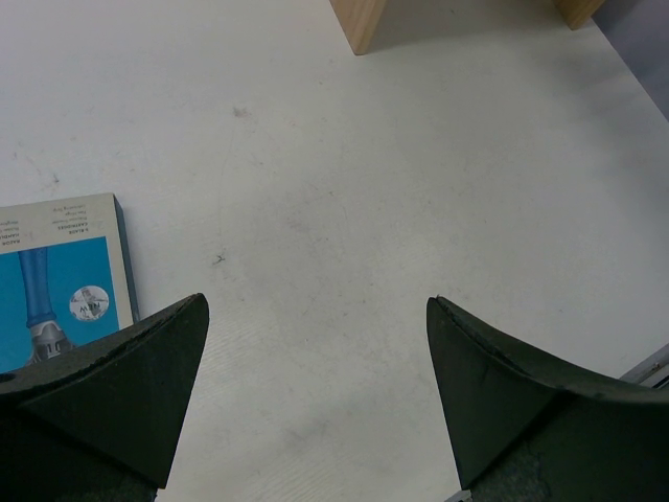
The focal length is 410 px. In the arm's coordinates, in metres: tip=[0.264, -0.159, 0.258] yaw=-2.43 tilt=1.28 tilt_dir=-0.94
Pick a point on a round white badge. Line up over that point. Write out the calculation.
Round white badge: at (89, 303)
Spot straight below the gripper: (264, 372)
Offset right in the image ≈ -0.143 m
Offset up in the image ≈ 0.043 m
Image right, in the arm's axes = (cos(yaw), sin(yaw)) = (cos(-2.43), sin(-2.43)) = (-0.757, -0.653)
Image up, in the arm's axes = (-sin(yaw), cos(yaw)) = (0.653, -0.757)
Move = offset right · image right + offset up · image up = -0.143 · (-0.757, -0.653) + 0.043 · (0.653, -0.757) = (0.136, 0.061) m
Target = tip + move = (0.264, -0.159) + (0.136, 0.061) = (0.400, -0.098) m
Length of the move = √(0.136² + 0.061²) = 0.149 m
Lined up before moving (within 0.02 m)? 0.149 ≥ 0.02, so no
